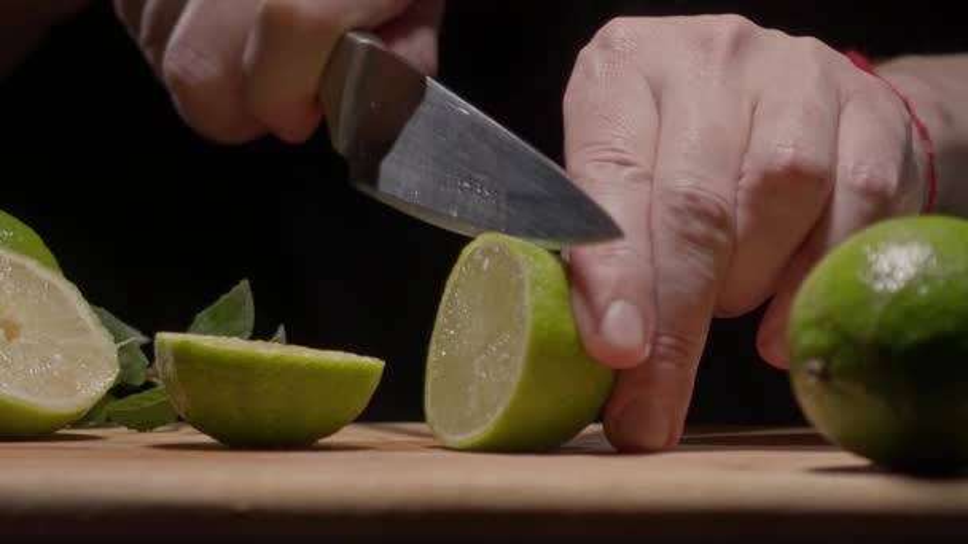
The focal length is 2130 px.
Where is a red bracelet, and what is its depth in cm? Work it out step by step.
Location: (914, 121)
Endpoints: (852, 50), (933, 205)
Size in pixels = √((933 − 852)² + (205 − 50)²) = 175 px
Physical size ≈ 4.9 cm
Distance from the camera = focal length × physical size ÷ size in pixels = 2130 × 4.9 ÷ 175 = 59.6 cm
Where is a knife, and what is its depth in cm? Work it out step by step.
Location: (444, 155)
Endpoints: (323, 78), (601, 240)
Size in pixels = √((601 − 323)² + (240 − 78)²) = 322 px
Physical size ≈ 8.1 cm
Distance from the camera = focal length × physical size ÷ size in pixels = 2130 × 8.1 ÷ 322 = 53.6 cm
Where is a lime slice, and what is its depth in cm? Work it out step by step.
Location: (263, 388)
Endpoints: (160, 376), (368, 400)
Size in pixels = √((368 − 160)² + (400 − 376)²) = 209 px
Physical size ≈ 4.8 cm
Distance from the camera = focal length × physical size ÷ size in pixels = 2130 × 4.8 ÷ 209 = 48.9 cm
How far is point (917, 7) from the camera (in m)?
0.763
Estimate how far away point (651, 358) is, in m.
0.485
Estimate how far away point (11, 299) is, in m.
0.536
